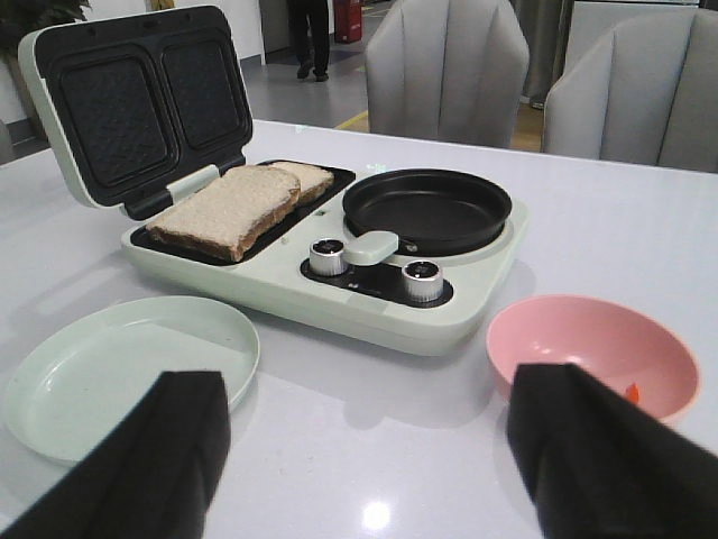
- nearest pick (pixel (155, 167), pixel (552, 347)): Pixel (552, 347).
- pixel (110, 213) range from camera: 72.5 cm.
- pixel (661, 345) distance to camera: 38.9 cm.
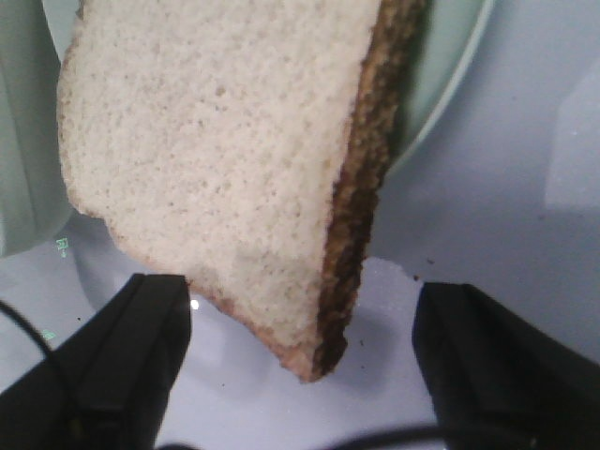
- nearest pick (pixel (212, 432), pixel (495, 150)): Pixel (495, 150).
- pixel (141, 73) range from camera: 15.2 cm.
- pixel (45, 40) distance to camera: 19.5 cm.
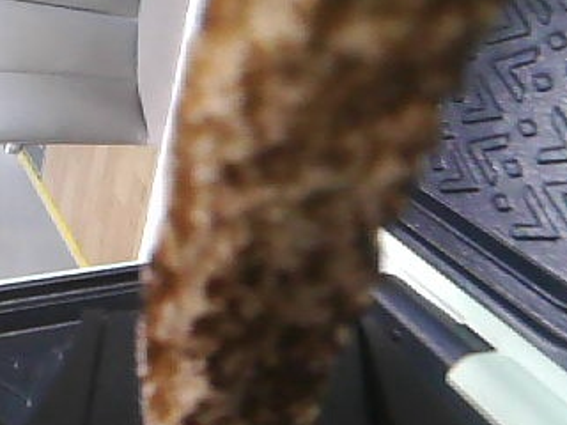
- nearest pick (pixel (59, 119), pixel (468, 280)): Pixel (468, 280).
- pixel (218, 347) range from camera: 7.0 cm.
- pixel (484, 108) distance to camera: 28.4 cm.
